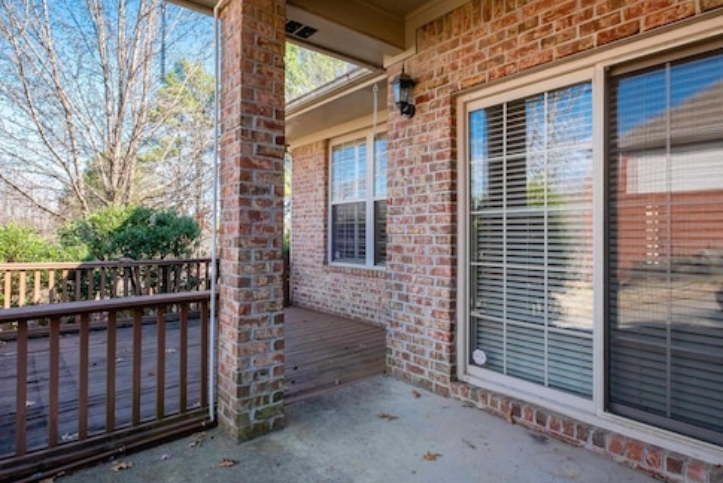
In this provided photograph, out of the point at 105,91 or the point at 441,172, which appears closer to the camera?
the point at 441,172

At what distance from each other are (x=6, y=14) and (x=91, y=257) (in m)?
5.88

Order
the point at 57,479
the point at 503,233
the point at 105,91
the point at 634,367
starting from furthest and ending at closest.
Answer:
the point at 105,91, the point at 503,233, the point at 634,367, the point at 57,479

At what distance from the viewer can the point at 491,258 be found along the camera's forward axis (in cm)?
315

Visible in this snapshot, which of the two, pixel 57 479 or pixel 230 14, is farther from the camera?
pixel 230 14

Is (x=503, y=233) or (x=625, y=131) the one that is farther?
(x=503, y=233)

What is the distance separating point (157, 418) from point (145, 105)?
8388 millimetres

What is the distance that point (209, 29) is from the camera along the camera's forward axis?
9.52 meters

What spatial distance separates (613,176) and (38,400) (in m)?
4.26

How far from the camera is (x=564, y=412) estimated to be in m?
2.72

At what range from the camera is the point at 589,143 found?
104 inches

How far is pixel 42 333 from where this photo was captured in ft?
15.1

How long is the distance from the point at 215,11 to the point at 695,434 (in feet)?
12.5

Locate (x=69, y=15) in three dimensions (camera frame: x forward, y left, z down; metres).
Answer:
(8.02, 6.29, -4.86)

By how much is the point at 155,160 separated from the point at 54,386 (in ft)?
27.3

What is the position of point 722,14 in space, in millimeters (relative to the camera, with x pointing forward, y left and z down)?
(2064, -1733, -1104)

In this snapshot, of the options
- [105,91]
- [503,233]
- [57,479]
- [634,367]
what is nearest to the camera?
[57,479]

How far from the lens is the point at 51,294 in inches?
189

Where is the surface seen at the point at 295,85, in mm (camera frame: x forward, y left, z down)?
(12180, 2060, -4822)

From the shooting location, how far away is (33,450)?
2117mm

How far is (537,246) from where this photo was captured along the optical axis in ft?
9.49

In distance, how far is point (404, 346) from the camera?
11.8ft

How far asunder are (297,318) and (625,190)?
15.2ft
